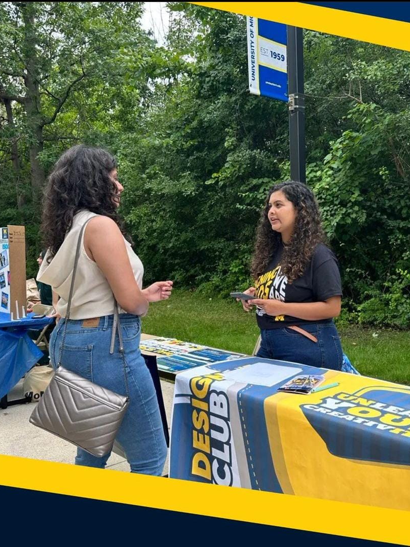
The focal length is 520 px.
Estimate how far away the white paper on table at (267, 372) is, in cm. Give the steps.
Opposite edges: (223, 373), (301, 369)
True size across the view ≈ 36.4 cm
Size in pixels = √((301 - 223)² + (373 - 369)²) = 78 px
Distance = focal length × true size / size in pixels = 520 × 36.4 / 78 = 242.7 cm
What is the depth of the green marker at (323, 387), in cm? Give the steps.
Opposite edges: (311, 391), (339, 383)
True size across the view ≈ 12.4 cm
Size in pixels = √((339 - 311)² + (391 - 383)²) = 29 px
Distance = focal length × true size / size in pixels = 520 × 12.4 / 29 = 222.3 cm
